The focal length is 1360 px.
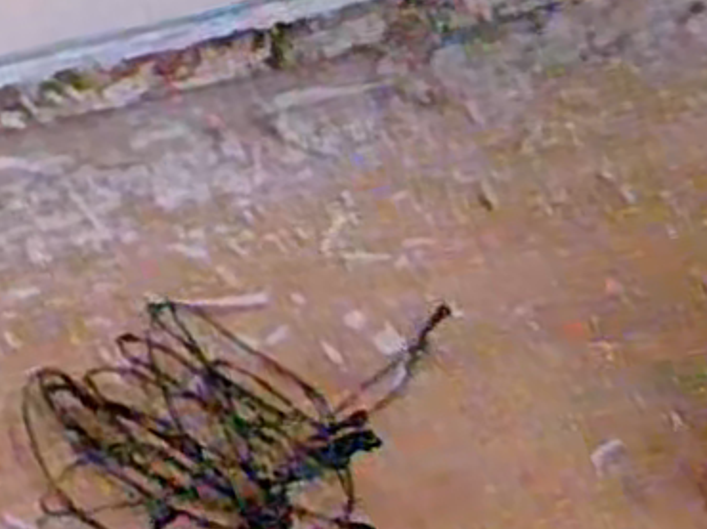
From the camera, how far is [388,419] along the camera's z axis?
579 mm

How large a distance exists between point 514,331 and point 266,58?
0.20m

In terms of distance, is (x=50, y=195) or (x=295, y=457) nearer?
(x=295, y=457)

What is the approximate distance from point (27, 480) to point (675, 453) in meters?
0.27

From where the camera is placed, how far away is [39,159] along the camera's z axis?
2.211 feet

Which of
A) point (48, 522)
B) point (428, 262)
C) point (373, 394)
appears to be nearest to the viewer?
point (48, 522)

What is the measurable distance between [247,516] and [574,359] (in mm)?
176

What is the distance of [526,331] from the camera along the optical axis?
628 mm

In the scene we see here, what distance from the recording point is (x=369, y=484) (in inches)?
21.87

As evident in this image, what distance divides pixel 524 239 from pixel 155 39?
20.9cm

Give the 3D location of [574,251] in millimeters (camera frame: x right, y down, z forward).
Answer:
(107, -6, 663)

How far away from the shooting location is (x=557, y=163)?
27.77 inches

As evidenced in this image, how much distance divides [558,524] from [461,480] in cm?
4.3

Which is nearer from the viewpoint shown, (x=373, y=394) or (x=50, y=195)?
(x=373, y=394)

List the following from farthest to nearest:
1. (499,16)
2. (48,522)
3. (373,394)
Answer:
(499,16), (373,394), (48,522)

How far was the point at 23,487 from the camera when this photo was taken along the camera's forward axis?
0.53 m

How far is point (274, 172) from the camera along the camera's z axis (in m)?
0.69

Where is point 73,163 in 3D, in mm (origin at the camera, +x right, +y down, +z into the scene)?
(-140, -51, 674)

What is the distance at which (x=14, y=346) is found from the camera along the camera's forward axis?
586mm

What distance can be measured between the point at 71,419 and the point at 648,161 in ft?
1.09

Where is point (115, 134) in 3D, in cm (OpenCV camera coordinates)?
(-12.2, -6.6, 68.8)

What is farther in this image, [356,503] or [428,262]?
[428,262]

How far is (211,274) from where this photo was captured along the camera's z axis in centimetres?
62.5
